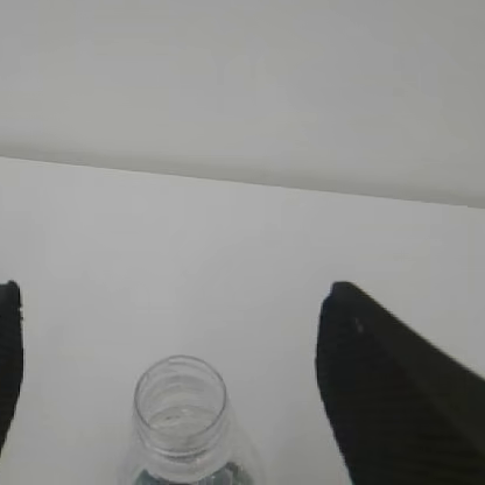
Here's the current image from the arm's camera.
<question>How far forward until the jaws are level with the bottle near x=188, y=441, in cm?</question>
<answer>Approximately 2.9 cm</answer>
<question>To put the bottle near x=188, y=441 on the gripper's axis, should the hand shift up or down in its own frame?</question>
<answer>Down</answer>
